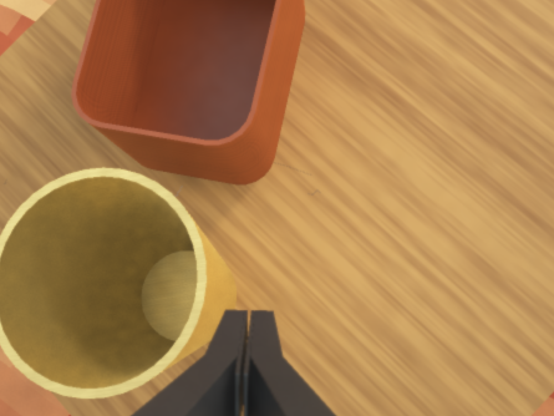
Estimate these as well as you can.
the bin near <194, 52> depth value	299 millimeters
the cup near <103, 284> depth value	238 millimeters
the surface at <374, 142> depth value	278 millimeters
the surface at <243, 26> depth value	299 millimeters
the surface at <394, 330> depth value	257 millimeters
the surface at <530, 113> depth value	272 millimeters
